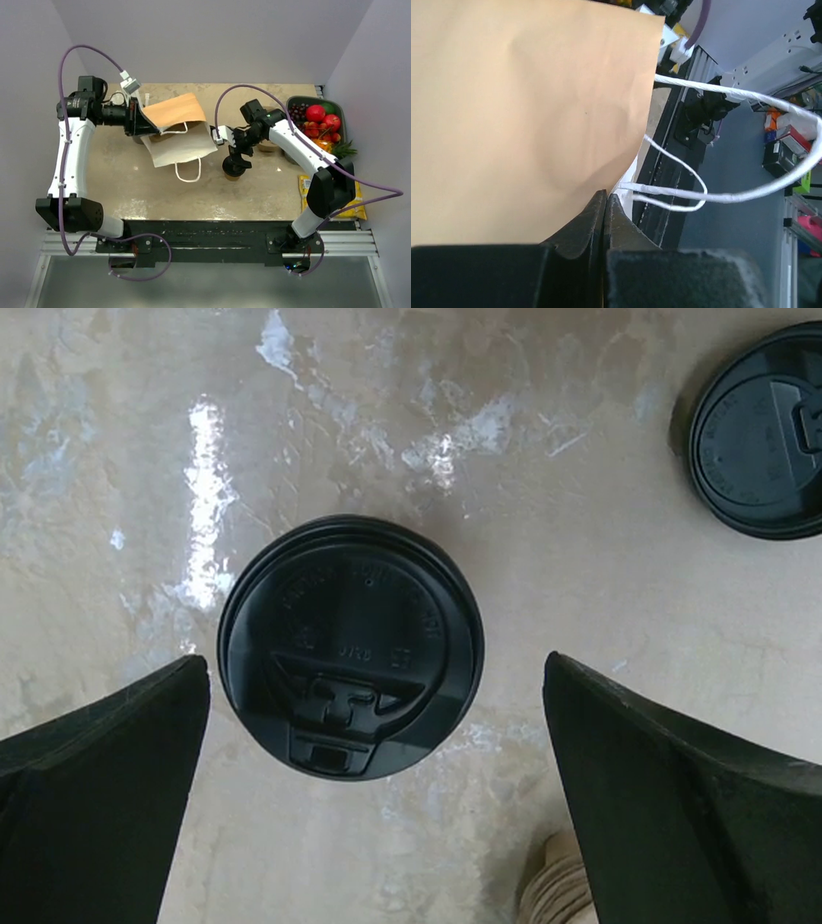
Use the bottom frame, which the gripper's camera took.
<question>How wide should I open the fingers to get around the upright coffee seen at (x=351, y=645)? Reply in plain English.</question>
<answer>I'd put it at 87 mm.</answer>
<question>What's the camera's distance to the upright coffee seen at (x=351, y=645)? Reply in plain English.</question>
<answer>The camera is 183 mm from the upright coffee seen at (x=351, y=645).</answer>
